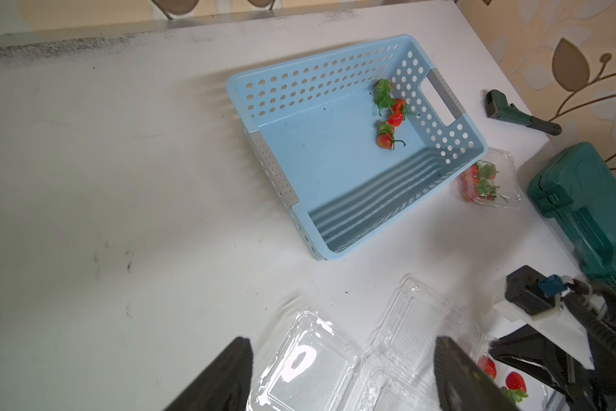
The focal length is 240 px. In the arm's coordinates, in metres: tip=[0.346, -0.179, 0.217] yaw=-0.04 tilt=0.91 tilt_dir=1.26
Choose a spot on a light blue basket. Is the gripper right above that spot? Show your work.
Light blue basket: at (346, 185)
Where the gripper would land: (284, 329)
Error right in the picture ~ 0.070 m
Error up in the picture ~ 0.176 m
Picture right, in the arm's axes = (cos(yaw), sin(yaw)) = (cos(-0.04), sin(-0.04)) = (0.999, -0.040)
Picture up, in the arm's axes = (-sin(yaw), cos(yaw)) = (0.040, 0.999)
Move = error right * picture right + error up * picture up = 0.070 * (0.999, -0.040) + 0.176 * (0.040, 0.999) = (0.077, 0.173) m
New position = tip + move = (0.346, -0.179) + (0.077, 0.173) = (0.423, -0.006) m
Length of the move = sqrt(0.077**2 + 0.173**2) = 0.189 m
Lined up (within 0.02 m)? 0.189 >= 0.02, so no
